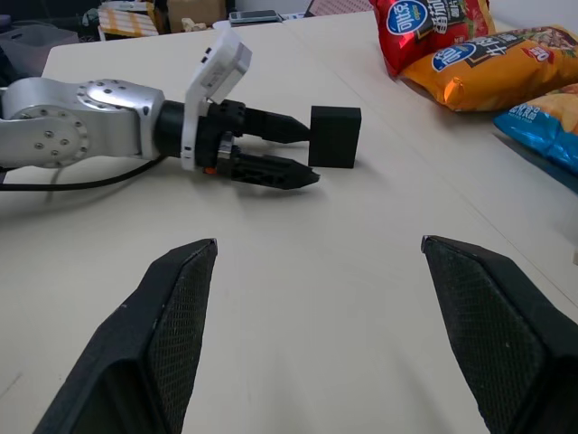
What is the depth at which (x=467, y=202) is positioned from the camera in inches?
12.84

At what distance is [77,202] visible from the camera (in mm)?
308

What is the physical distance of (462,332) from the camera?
0.08 meters

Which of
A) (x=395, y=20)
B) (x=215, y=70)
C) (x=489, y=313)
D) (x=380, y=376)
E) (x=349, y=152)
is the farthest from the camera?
(x=395, y=20)

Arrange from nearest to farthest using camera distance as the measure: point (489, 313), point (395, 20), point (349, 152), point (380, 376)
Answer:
1. point (489, 313)
2. point (380, 376)
3. point (349, 152)
4. point (395, 20)

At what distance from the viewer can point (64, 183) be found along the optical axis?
32.4cm

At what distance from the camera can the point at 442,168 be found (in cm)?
36.0

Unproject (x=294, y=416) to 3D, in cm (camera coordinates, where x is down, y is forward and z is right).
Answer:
(11.0, 19.5, 0.6)

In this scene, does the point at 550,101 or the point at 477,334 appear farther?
the point at 550,101

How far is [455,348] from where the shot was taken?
0.280 feet

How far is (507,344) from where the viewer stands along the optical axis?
0.214 ft

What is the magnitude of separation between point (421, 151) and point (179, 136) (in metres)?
0.25

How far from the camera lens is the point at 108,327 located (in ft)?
0.20

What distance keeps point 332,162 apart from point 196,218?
0.462 feet

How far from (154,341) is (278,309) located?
18.7cm

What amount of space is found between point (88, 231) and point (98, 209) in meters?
0.03

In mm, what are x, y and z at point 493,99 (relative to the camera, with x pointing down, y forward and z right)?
(-126, 377, 224)

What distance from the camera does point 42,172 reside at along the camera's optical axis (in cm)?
33.1

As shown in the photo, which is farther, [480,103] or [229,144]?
[480,103]

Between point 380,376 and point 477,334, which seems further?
point 380,376

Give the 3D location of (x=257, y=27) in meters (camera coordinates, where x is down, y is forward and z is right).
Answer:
(-0.342, 0.640, -0.048)

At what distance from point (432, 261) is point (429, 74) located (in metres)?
0.38

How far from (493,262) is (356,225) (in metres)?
0.23
